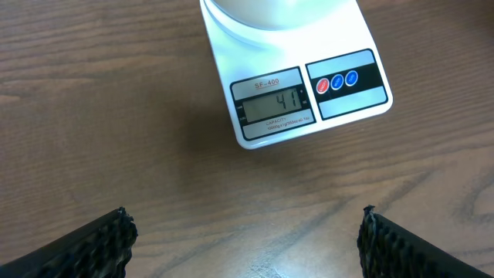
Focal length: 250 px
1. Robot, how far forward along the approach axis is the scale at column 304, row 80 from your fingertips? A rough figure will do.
approximately 6 inches
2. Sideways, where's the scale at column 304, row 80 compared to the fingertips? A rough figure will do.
2 inches to the right
